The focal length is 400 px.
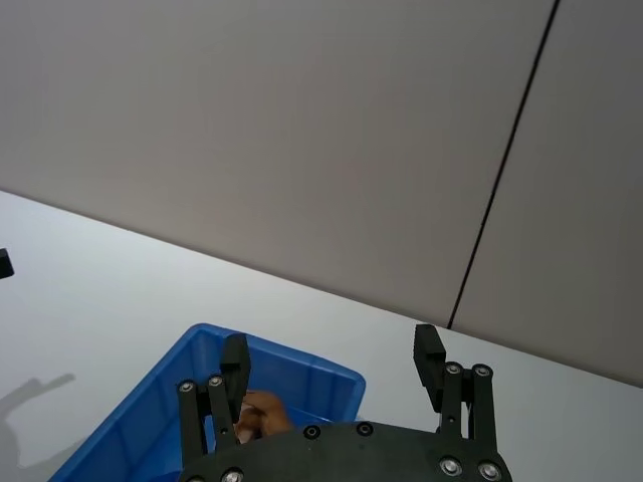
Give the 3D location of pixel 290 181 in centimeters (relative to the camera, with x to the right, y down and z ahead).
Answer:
(-3.8, -7.8, 51.3)

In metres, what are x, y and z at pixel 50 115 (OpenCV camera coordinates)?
(-0.424, -0.198, 0.616)

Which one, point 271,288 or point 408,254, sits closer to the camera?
point 408,254

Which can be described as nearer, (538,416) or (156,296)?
(538,416)

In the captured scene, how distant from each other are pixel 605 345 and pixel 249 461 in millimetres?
486

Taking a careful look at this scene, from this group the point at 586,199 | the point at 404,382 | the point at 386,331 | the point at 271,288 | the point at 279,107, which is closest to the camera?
the point at 586,199

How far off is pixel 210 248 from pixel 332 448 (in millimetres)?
546

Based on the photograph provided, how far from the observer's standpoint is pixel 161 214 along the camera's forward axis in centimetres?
63.0

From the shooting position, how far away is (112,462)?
300mm

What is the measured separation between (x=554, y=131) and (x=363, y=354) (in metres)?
0.310

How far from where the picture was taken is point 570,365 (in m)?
0.476

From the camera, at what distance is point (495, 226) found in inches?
17.16

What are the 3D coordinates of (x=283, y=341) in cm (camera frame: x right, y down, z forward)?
(-4.4, 12.2, 48.1)

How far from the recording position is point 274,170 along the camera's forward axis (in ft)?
1.689

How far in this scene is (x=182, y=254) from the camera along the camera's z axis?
1.991 feet

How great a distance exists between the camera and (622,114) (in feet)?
1.138

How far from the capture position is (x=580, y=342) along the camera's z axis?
45.6 centimetres

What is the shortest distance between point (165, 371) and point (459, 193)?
34.6 cm

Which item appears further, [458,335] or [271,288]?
[271,288]

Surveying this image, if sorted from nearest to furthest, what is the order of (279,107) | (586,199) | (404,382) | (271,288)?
(586,199) < (404,382) < (279,107) < (271,288)

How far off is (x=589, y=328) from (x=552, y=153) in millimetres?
210

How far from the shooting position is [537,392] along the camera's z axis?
436 mm

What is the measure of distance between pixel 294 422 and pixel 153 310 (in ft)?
0.787
